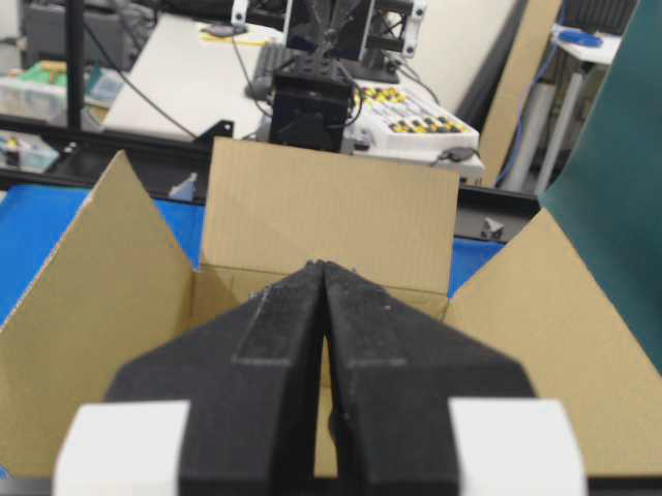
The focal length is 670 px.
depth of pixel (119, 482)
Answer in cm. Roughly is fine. about 8 cm
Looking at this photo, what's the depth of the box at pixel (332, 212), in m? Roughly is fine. about 0.39 m
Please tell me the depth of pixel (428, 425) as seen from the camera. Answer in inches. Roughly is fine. about 3 in
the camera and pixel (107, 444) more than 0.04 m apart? yes
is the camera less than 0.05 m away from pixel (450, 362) no
